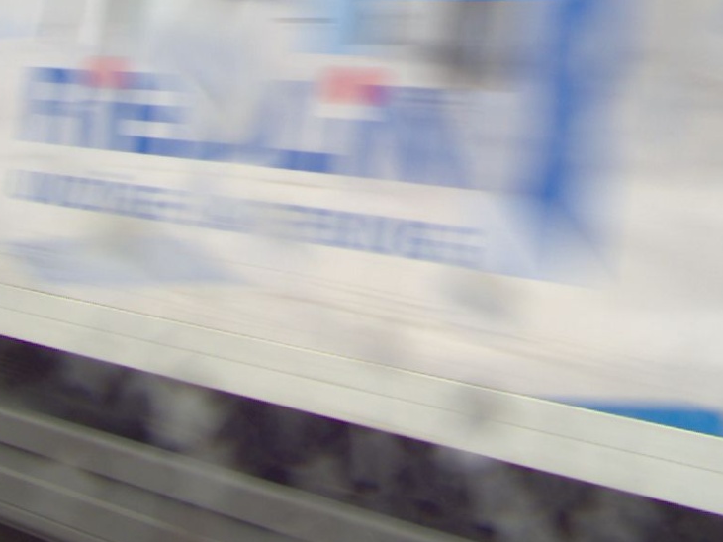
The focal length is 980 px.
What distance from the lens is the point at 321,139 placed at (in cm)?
246

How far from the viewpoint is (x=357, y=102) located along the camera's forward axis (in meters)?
2.40

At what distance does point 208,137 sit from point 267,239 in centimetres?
34

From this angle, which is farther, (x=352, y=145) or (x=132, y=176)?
(x=132, y=176)

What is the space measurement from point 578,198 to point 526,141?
171 millimetres

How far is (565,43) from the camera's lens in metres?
2.16

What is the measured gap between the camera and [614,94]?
2.11m

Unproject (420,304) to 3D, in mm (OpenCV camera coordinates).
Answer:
(142, 75, 2287)

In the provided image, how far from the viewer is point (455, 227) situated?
2.28m

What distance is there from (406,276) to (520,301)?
29 cm

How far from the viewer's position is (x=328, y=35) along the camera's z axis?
244 centimetres

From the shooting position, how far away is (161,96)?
269cm

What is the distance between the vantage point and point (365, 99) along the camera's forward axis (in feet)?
7.84

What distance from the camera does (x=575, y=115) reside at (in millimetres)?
2144

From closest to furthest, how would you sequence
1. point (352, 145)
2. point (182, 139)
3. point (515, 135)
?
point (515, 135) → point (352, 145) → point (182, 139)

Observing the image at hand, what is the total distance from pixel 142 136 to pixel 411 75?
32.4 inches

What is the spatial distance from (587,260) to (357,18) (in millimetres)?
825

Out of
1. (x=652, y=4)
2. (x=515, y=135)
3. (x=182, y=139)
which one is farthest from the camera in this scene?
(x=182, y=139)

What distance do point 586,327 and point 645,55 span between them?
0.58 meters

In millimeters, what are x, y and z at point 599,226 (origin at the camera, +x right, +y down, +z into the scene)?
(518, -92, 2111)

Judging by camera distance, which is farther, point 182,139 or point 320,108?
point 182,139

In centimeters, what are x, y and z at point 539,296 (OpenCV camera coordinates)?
(40, 5, 216)
